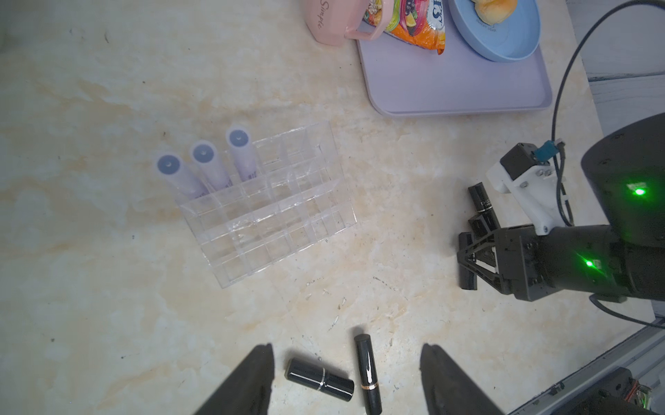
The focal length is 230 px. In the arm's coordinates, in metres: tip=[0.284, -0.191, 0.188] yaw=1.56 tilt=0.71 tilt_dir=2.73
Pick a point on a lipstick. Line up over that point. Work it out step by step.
Lipstick: pixel (310, 375)
Going straight down, the gripper lands at: (290, 296)
Error right in the picture ≈ 0.022 m
Error up in the picture ≈ -0.073 m
Picture right, in the arm's axes = (cos(yaw), sin(yaw)) = (cos(1.56), sin(1.56)) = (0.011, 1.000)
Picture up, in the arm's axes = (-sin(yaw), cos(yaw)) = (-1.000, 0.011)
Move = error right * picture right + error up * picture up = 0.022 * (0.011, 1.000) + (-0.073) * (-1.000, 0.011) = (0.073, 0.021) m
Goal = tip + move = (0.284, -0.191) + (0.073, 0.021) = (0.357, -0.170) m
Length of the move = sqrt(0.073^2 + 0.021^2) = 0.076 m
Already lined up (within 0.02 m)? 0.076 >= 0.02, so no
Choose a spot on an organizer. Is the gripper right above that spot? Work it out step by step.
Organizer: pixel (262, 219)
Going straight down, the gripper lands at: (290, 296)
Error right in the picture ≈ -0.033 m
Error up in the picture ≈ 0.078 m
Picture right, in the arm's axes = (cos(yaw), sin(yaw)) = (cos(1.56), sin(1.56)) = (0.011, 1.000)
Picture up, in the arm's axes = (-sin(yaw), cos(yaw)) = (-1.000, 0.011)
Move = error right * picture right + error up * picture up = -0.033 * (0.011, 1.000) + 0.078 * (-1.000, 0.011) = (-0.078, -0.032) m
Goal = tip + move = (0.284, -0.191) + (-0.078, -0.032) = (0.206, -0.223) m
Length of the move = sqrt((-0.078)^2 + (-0.032)^2) = 0.084 m
Lined up (within 0.02 m)? 0.084 >= 0.02, so no
